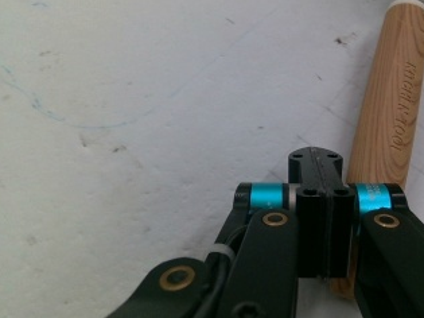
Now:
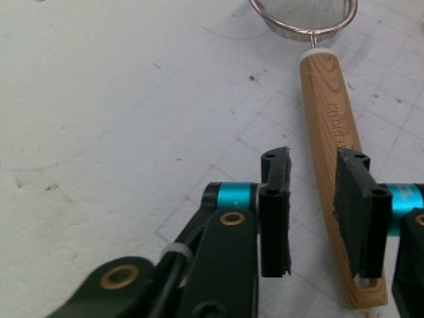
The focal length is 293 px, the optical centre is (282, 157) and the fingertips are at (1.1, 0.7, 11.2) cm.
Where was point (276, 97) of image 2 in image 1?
[368, 64]
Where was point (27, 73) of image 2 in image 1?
[89, 21]
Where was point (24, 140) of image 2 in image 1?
[88, 94]
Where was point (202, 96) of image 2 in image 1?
[284, 57]
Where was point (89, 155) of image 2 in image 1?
[159, 116]
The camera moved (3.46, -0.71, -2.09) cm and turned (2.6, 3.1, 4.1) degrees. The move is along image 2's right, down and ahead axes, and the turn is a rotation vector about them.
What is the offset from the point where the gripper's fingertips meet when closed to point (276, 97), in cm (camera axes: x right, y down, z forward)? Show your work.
Same point in image 1: (368, 64)
Lens distortion: small
Without the rotation = (368, 64) rotated by (-2.6, -3.1, -4.1) degrees = (344, 74)
Parallax in x = 344 - 276 = 68 px
Pixels from centre = 344 - 282 = 62 px
Depth = (focal length * move right - pixels from centre * move ahead) / parallax = (293 * 3.46 - 62 * (-2.09)) / 68 = (1013.78 - (-129.58)) / 68 = 1143.36 / 68 = 16.8 cm
Right of the camera = (x - centre x) * depth / focal length = (276 - 282) * 16.8 / 293 = -0.3 cm
Down from the camera = (y - centre y) * depth / focal length = (97 - 157) * 16.8 / 293 = -3.4 cm
From the fingertips = (right, down, depth) - fingertips = (-0.3, -3.4, 16.8) - (1.1, 0.7, 11.2) = (-1.4, -4.1, 5.6) cm
Between the fingers? no
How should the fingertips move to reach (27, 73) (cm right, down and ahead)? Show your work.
Same point in image 1: (89, 21)
Lens distortion: small
Without the rotation = (89, 21) rotated by (-2.6, -3.1, -4.1) degrees = (60, 47)
Parallax in x = 60 - 27 = 33 px
Pixels from centre = 60 - 282 = -222 px
Depth = (focal length * move right - pixels from centre * move ahead) / parallax = (293 * 3.46 - (-222) * (-2.09)) / 33 = (1013.78 - 463.98) / 33 = 549.8 / 33 = 16.7 cm
Right of the camera: about -14.8 cm
Down from the camera: about -4.9 cm
From the fingertips = (right, down, depth) - fingertips = (-14.8, -4.9, 16.7) - (1.1, 0.7, 11.2) = (-15.9, -5.6, 5.5) cm
Between the fingers? no
